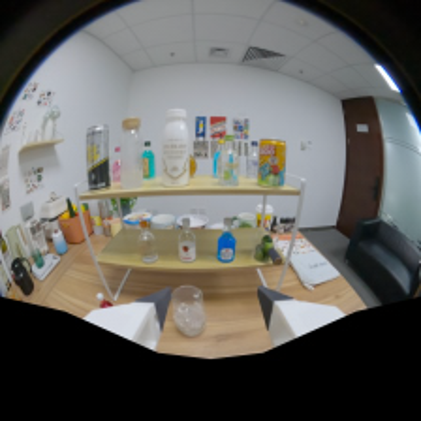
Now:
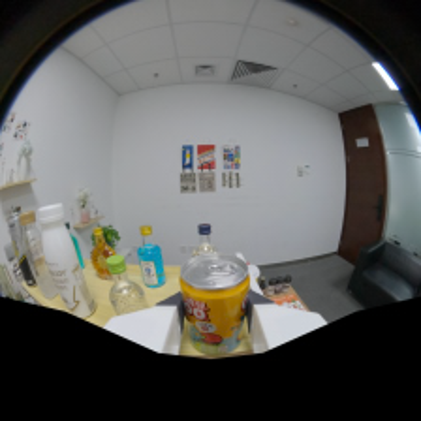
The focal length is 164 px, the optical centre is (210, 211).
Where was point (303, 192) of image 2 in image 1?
[305, 165]
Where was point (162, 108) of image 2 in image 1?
[177, 82]
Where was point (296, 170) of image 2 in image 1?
[299, 144]
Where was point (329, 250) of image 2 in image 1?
[328, 224]
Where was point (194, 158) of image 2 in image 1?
[207, 128]
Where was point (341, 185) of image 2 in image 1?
[340, 163]
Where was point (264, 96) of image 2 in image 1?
[271, 78]
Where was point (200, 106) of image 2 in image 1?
[213, 82]
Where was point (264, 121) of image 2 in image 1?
[271, 99]
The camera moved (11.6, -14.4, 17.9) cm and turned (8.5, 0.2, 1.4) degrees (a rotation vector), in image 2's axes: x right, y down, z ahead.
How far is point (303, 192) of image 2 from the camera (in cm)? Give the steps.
Same point in image 1: (305, 165)
Lens distortion: too large to triangulate
Depth by eye ≈ 201.1 cm
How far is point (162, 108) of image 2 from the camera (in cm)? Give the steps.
Same point in image 1: (177, 82)
Lens distortion: too large to triangulate
Depth by eye ≈ 169.8 cm
